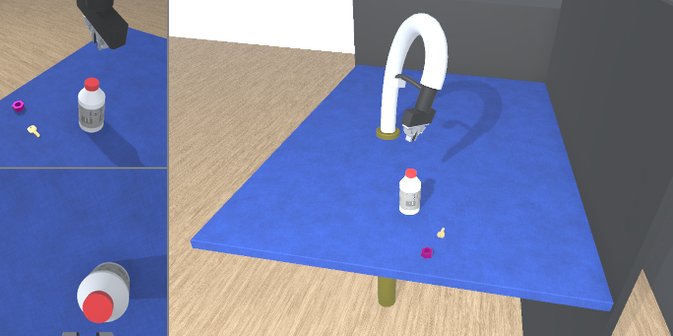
<question>What's the camera depth reading for the spot at x=17, y=297?</question>
<answer>379mm</answer>
<question>the depth at the spot at x=116, y=291?</question>
<answer>240mm</answer>
<question>Is the spot at x=151, y=284 in front of the spot at x=102, y=272, as seen from the camera? Write 1 for yes and 0 for no.</question>
<answer>0</answer>
<question>Distance of the bottle at x=104, y=293 from the lens?</question>
<answer>224mm</answer>
<question>What is the distance between the camera and the spot at x=98, y=218?</question>
<answer>338mm</answer>
